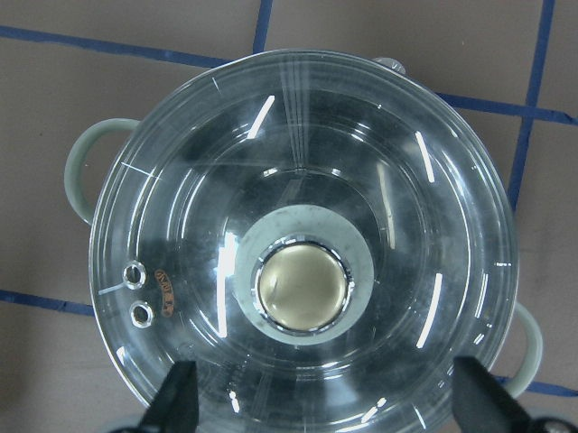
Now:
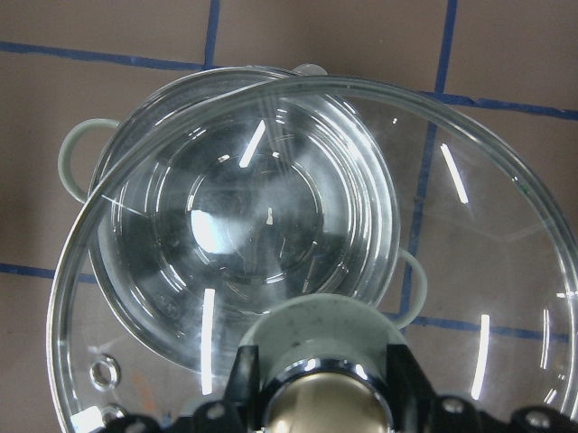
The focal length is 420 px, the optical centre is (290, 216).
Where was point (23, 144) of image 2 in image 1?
[28, 150]
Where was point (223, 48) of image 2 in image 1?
[274, 45]
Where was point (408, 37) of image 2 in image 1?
[496, 40]
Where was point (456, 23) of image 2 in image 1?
[553, 26]
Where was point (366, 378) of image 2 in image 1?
moved
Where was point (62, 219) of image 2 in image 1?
[70, 241]
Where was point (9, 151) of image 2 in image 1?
[12, 157]
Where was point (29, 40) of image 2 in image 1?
[44, 27]
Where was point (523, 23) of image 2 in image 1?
out of view
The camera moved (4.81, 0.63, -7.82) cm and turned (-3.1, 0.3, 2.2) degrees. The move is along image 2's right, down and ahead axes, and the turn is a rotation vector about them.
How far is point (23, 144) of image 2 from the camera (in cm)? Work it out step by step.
In image 1: (28, 150)
Lens distortion: small
Corrected for the turn = (28, 150) rotated by (3.1, -0.3, -2.2) degrees = (20, 137)
Parallax in y = 137 - 144 = -7 px, too small to triangulate
Depth ≈ 45.1 cm
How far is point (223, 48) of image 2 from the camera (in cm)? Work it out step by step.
In image 1: (274, 45)
Lens distortion: small
Corrected for the turn = (274, 45) rotated by (3.1, -0.3, -2.2) degrees = (264, 19)
Parallax in x = 264 - 223 = 41 px
Pixels from centre = 264 - 290 = -26 px
Depth = (focal length × move right - pixels from centre × move ahead) / parallax = (420 × 4.81 - (-26) × (-7.82)) / 41 = (2020.2 - 203.32) / 41 = 1816.88 / 41 = 44.3 cm
